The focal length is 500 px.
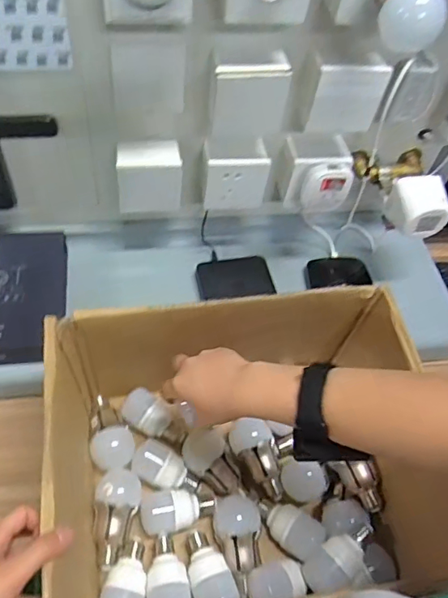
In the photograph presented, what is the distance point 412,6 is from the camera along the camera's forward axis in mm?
469

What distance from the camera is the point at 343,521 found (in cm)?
62.8

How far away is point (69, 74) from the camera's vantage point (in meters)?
0.608

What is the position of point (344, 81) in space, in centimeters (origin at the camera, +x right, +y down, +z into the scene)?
(14.6, -26.3, 60.8)

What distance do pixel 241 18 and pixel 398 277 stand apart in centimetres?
58.8

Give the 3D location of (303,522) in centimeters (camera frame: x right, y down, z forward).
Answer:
(9.8, 27.7, 62.8)

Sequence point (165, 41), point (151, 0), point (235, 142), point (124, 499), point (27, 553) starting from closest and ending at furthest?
point (27, 553)
point (151, 0)
point (165, 41)
point (124, 499)
point (235, 142)

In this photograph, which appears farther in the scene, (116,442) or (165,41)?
(116,442)

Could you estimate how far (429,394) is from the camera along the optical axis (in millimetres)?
385

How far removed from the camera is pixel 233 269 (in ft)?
2.619

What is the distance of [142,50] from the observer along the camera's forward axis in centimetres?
57.7

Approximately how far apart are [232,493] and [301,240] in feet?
1.427

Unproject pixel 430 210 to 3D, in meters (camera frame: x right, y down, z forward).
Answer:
(0.284, -0.122, 0.696)

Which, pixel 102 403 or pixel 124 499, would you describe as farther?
pixel 102 403

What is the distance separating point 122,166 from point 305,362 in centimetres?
37.3

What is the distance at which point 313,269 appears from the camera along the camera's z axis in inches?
34.46

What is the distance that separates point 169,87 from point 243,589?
24.16 inches

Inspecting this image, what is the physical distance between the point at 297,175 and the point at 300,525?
468mm

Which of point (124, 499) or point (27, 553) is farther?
point (124, 499)

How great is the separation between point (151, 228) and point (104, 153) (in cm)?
16.6

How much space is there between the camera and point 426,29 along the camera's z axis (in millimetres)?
472

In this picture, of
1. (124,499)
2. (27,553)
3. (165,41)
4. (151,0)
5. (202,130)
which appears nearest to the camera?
(27,553)

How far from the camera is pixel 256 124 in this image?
0.791 metres
